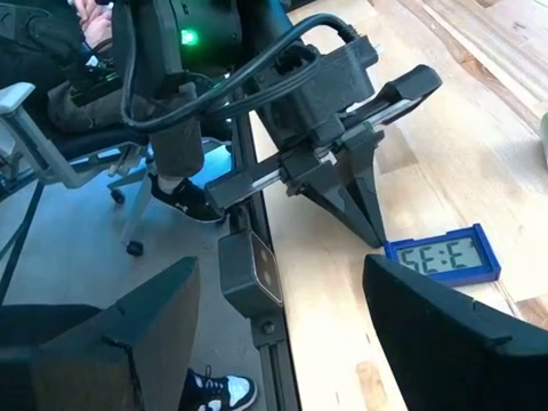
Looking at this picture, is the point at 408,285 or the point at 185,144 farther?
the point at 185,144

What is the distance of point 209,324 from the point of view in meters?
1.222

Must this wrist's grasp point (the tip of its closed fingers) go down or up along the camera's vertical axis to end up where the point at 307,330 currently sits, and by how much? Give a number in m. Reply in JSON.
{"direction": "down", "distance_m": 0.067}

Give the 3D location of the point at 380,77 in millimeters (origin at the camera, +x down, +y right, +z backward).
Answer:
(-133, 109, -387)

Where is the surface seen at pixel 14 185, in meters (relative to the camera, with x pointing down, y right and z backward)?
(-0.126, -1.640, -2.231)

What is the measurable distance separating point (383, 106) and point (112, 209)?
5.611 ft

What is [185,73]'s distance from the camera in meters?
0.212

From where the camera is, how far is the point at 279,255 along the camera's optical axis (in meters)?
0.299

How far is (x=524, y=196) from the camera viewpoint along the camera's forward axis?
0.262 meters

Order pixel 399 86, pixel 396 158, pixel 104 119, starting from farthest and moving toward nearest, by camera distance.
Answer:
pixel 104 119 > pixel 396 158 > pixel 399 86

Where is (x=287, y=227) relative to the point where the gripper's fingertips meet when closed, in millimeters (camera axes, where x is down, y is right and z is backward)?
(0, 6, -203)

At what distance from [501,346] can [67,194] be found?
7.324 ft

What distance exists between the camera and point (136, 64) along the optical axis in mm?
212

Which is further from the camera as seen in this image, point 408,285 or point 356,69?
point 356,69

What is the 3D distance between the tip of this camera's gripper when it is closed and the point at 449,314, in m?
0.048

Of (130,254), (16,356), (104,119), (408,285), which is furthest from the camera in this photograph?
(130,254)

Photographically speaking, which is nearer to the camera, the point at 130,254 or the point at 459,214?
the point at 459,214

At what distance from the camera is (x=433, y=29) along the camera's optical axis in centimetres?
40.7

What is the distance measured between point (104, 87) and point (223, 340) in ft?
2.837

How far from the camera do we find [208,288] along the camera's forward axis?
1306mm

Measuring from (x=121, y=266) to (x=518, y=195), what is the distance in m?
1.502

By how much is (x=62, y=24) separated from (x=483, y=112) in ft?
1.864

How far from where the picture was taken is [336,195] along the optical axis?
26.0cm

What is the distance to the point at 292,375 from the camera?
0.791 ft

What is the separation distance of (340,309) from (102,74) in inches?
21.24

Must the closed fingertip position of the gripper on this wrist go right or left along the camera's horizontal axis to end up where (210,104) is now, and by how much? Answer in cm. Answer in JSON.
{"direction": "left", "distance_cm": 3.7}

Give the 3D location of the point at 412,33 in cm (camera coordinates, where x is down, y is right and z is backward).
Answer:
(-18.9, 15.2, -41.3)
